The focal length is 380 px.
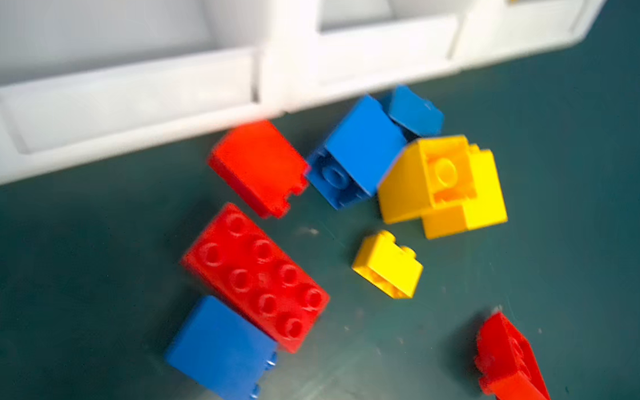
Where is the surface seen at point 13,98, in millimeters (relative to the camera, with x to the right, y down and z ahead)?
(-95, -29, 113)

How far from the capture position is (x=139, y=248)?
16.2 centimetres

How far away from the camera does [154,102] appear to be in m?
0.138

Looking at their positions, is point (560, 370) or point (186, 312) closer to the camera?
point (186, 312)

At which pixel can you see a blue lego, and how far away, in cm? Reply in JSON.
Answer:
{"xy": [219, 350], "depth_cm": 15.5}

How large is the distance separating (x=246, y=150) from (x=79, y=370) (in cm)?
11.3

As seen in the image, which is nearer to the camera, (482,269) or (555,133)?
(482,269)

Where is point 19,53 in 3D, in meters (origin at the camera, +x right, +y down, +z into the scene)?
(-0.125, -0.056, 0.154)

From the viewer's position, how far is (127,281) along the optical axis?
15.7 centimetres

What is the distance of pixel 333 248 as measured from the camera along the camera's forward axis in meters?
0.208

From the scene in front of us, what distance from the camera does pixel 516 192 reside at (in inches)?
11.19

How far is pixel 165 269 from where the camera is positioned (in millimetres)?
166

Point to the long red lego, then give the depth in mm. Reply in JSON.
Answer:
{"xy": [255, 276], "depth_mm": 167}

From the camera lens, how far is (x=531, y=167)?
0.967ft

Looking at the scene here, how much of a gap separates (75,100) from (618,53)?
428 millimetres

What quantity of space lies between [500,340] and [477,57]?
0.154 metres

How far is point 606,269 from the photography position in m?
0.315

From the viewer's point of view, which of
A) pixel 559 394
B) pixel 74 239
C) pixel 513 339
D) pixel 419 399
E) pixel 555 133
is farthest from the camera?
pixel 555 133

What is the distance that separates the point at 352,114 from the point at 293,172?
38 mm
